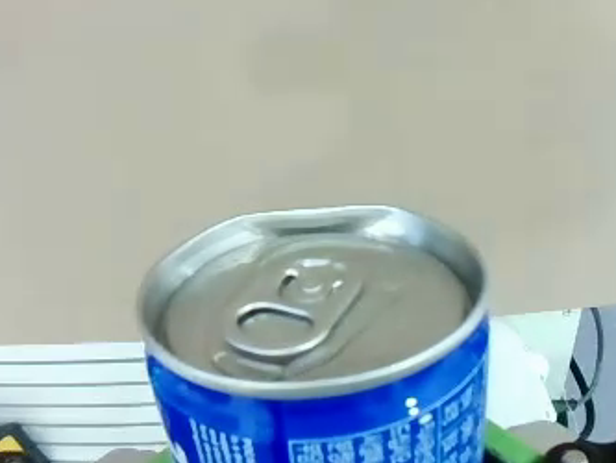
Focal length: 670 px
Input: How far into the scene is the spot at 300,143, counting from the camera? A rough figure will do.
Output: Approx. 37 cm
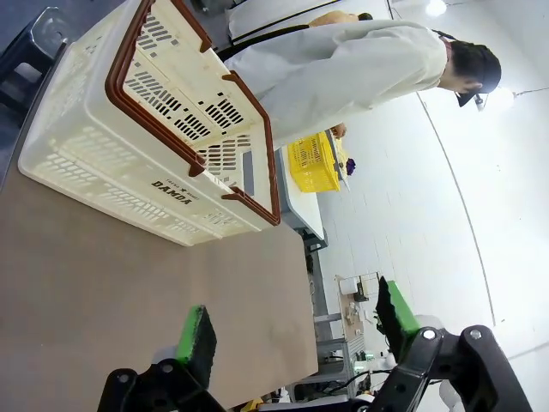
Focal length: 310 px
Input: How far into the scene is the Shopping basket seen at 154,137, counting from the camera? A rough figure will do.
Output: Approx. 29 cm
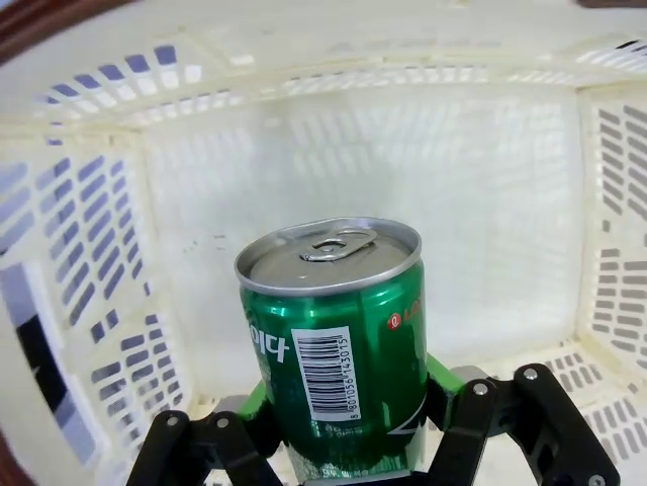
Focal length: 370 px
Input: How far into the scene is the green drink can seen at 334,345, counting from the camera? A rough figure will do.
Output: Approx. 9 cm
